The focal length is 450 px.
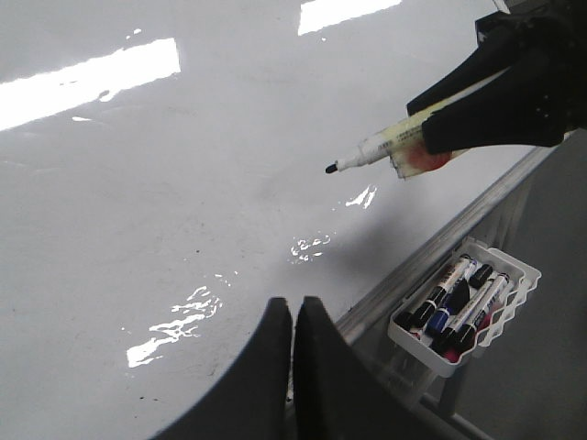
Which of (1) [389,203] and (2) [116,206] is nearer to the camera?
(2) [116,206]

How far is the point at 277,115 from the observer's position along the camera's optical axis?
0.357 metres

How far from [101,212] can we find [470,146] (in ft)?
0.715

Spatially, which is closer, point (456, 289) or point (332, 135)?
point (332, 135)

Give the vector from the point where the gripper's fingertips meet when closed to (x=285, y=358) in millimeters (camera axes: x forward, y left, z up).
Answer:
(-33, 1, 4)

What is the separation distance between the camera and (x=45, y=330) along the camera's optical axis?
237 millimetres

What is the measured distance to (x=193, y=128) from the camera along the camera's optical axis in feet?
1.034

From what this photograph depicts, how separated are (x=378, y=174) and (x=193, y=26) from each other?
194 millimetres

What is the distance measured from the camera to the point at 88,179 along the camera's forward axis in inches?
10.58

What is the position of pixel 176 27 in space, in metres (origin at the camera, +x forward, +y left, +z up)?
(0.330, 0.085, 0.127)

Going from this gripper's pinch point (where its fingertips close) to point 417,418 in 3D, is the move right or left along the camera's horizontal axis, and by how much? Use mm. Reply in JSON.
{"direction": "right", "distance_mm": 18}

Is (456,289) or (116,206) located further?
(456,289)

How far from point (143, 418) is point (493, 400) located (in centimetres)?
114.9

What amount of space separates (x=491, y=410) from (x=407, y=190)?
0.984 m

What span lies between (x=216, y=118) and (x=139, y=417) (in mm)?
196

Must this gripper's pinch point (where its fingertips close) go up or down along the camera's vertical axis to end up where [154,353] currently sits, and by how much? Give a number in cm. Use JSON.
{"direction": "down", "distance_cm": 5.4}

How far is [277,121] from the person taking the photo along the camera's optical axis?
356 mm

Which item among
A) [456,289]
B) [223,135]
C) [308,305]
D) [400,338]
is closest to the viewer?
[308,305]

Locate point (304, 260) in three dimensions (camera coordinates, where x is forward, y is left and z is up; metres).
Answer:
(0.333, -0.007, -0.044)

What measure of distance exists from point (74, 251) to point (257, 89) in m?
0.179

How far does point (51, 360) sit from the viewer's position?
0.235 meters

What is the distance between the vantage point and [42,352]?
23.4 centimetres

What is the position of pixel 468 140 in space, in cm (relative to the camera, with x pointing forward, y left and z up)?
(25.9, -9.9, 3.5)

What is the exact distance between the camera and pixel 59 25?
284 millimetres

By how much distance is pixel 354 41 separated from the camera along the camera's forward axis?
16.90 inches

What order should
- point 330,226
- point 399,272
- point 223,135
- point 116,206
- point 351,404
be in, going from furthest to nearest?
point 399,272 > point 330,226 > point 223,135 > point 116,206 > point 351,404

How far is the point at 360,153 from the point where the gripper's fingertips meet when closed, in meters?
0.171
